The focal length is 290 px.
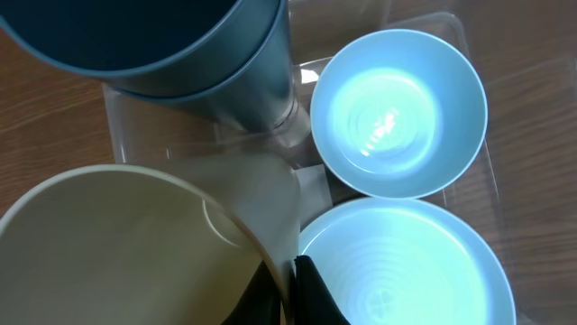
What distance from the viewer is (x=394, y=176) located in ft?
0.757

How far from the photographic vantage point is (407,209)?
0.794 feet

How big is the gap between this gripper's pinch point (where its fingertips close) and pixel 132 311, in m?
0.083

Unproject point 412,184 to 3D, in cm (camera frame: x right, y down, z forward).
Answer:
(9.1, 1.6, 21.7)

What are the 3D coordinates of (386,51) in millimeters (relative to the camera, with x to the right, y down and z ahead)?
(74, -84, 221)

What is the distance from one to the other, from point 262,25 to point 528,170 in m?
0.280

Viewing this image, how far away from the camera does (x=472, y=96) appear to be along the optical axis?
0.668 feet

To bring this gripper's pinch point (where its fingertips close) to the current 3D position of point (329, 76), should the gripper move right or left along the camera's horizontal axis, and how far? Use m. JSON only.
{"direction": "right", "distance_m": 0.031}

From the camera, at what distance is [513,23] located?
266 mm

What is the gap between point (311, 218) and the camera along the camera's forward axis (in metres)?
0.272

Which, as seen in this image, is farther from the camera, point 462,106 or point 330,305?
point 462,106

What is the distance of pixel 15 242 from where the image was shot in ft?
0.300

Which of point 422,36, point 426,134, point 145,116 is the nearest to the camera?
point 422,36

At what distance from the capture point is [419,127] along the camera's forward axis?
0.239 meters

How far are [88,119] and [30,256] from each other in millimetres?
258

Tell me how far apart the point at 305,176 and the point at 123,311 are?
18.0 cm

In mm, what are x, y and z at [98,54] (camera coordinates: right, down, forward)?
(-74, -42, 113)

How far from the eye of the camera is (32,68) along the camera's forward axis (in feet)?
1.042

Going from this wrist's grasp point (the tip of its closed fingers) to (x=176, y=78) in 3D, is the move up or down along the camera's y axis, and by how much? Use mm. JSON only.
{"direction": "up", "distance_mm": 60}

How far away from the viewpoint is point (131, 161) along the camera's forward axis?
0.988ft

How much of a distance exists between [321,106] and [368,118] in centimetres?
5.0

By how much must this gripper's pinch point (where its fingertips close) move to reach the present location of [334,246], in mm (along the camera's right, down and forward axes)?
(40, 39, 160)

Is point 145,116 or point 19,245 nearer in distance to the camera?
point 19,245

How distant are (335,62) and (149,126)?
7.94 inches

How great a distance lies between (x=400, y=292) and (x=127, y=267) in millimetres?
216

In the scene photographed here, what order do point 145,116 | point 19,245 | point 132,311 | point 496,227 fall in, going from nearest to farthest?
point 19,245 → point 132,311 → point 496,227 → point 145,116

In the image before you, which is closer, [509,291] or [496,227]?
[509,291]
